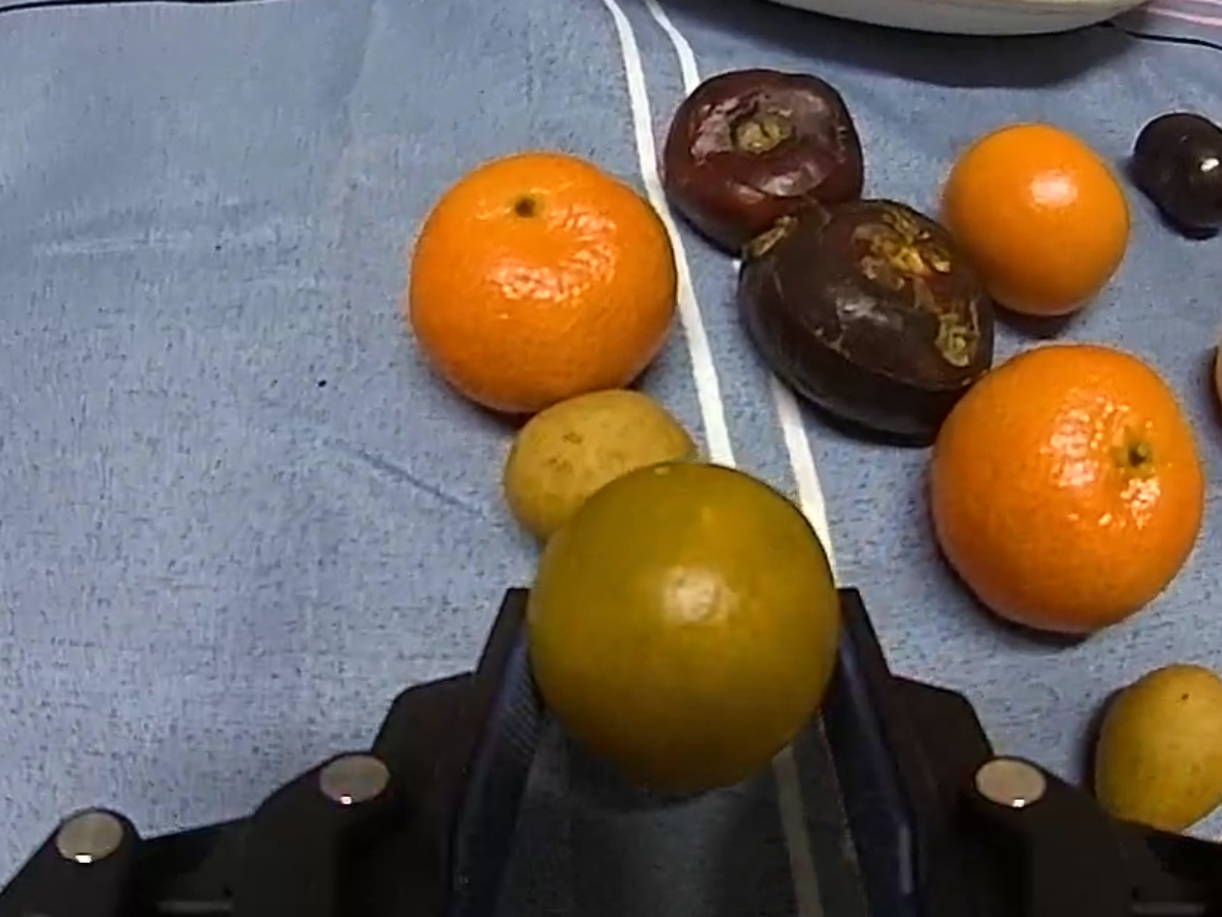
For the large orange near (x=1068, y=486) versus the green-skinned citrus in the camera frame, the vertical direction is up.
Horizontal move in the image needed to bring the large orange near (x=1068, y=486) to the green-skinned citrus: left.
